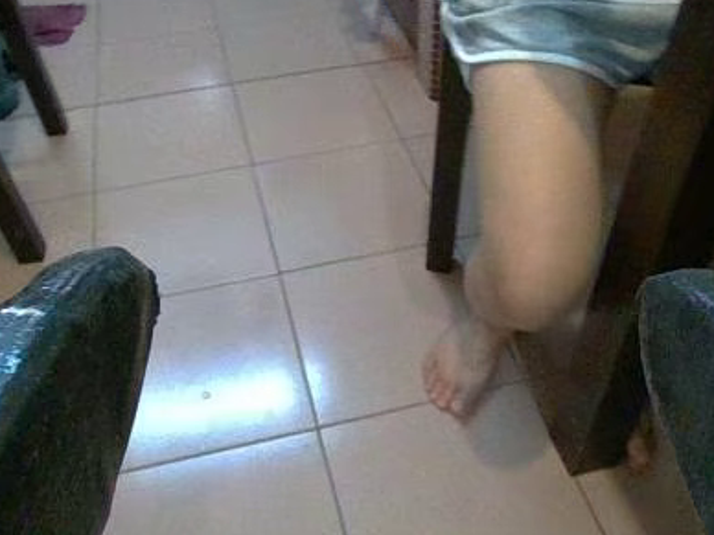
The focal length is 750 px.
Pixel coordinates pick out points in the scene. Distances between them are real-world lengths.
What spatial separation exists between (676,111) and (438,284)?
23.20 inches

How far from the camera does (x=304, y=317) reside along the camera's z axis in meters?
1.06

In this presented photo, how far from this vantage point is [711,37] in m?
0.48

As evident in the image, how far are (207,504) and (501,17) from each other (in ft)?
2.05

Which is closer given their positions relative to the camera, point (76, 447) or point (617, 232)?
point (76, 447)

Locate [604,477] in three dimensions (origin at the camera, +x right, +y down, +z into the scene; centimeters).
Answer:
(29.1, 24.6, 88.9)

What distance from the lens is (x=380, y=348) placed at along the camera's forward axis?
40.27 inches

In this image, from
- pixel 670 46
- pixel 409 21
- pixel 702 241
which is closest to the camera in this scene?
pixel 670 46

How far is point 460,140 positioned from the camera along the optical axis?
0.95 m

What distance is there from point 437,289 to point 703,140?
597mm

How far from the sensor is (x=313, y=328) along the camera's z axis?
1.05 meters

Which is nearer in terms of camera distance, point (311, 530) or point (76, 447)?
point (76, 447)

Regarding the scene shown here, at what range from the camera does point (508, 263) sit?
658 millimetres

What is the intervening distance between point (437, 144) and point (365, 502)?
1.479 feet

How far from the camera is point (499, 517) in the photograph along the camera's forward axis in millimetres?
859

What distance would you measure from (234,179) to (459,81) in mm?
518

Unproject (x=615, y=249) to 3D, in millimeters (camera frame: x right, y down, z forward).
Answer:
(231, -17, 673)

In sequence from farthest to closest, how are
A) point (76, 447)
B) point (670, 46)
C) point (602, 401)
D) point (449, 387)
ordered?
1. point (449, 387)
2. point (602, 401)
3. point (670, 46)
4. point (76, 447)

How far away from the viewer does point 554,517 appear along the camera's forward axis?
2.814ft

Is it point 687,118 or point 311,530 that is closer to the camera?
point 687,118

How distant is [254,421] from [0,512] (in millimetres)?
910

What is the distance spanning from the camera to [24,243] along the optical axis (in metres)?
1.13

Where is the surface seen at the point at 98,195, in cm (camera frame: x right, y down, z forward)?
(-43.7, -12.2, 125.9)
